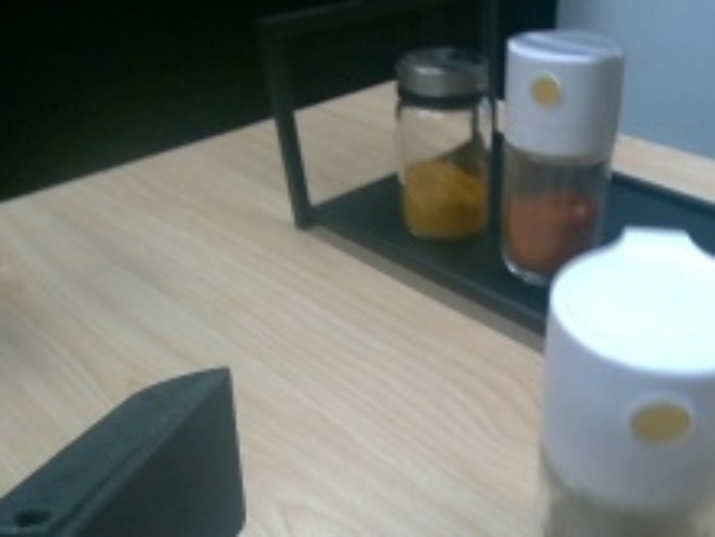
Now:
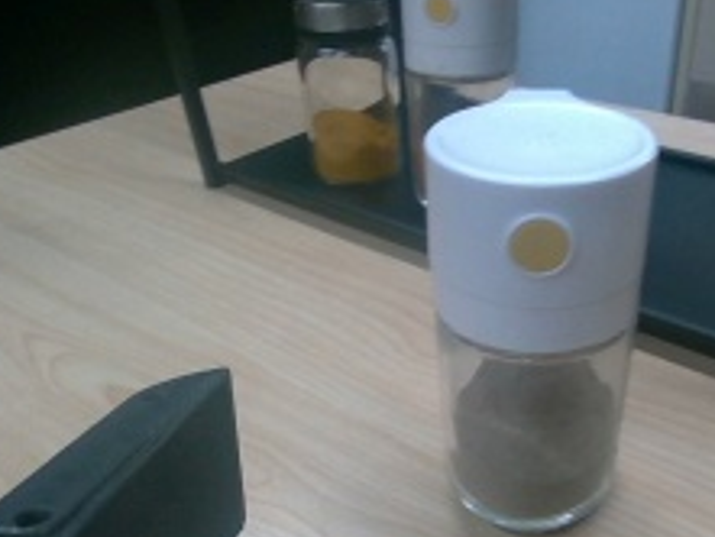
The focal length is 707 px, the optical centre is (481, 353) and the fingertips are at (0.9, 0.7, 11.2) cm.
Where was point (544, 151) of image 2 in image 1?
[670, 330]
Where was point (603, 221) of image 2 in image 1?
out of view
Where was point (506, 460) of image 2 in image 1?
out of view
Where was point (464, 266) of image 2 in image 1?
[582, 426]
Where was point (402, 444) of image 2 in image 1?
[486, 535]
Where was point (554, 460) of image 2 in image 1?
out of view
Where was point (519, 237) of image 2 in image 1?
[640, 415]
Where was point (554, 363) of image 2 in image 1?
[656, 515]
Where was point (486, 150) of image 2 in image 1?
[614, 323]
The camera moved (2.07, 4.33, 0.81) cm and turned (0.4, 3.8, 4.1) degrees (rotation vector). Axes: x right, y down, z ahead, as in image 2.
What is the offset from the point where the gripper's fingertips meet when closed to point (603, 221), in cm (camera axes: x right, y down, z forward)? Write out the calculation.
Same point in image 1: out of view, so can't triangulate
Estimated depth ≈ 18.4 cm
Right of the camera = (x − centre x) × depth ÷ focal length = (603 − 481) × 18.4 ÷ 707 = 3.2 cm
Down from the camera = (y − centre y) × depth ÷ focal length = (221 − 353) × 18.4 ÷ 707 = -3.4 cm
Offset = (right, down, depth) − fingertips = (3.2, -3.4, 18.4) − (0.9, 0.7, 11.2) = (2.3, -4.1, 7.2) cm
Between the fingers? no
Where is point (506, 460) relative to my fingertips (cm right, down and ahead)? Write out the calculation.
Same point in image 1: out of view, so can't triangulate
Estimated depth ≈ 23.5 cm
Right of the camera = (x − centre x) × depth ÷ focal length = (506 − 481) × 23.5 ÷ 707 = 0.8 cm
Down from the camera = (y − centre y) × depth ÷ focal length = (460 − 353) × 23.5 ÷ 707 = 3.6 cm
Offset = (right, down, depth) − fingertips = (0.8, 3.6, 23.5) − (0.9, 0.7, 11.2) = (-0.1, 2.9, 12.3) cm
Between the fingers? no
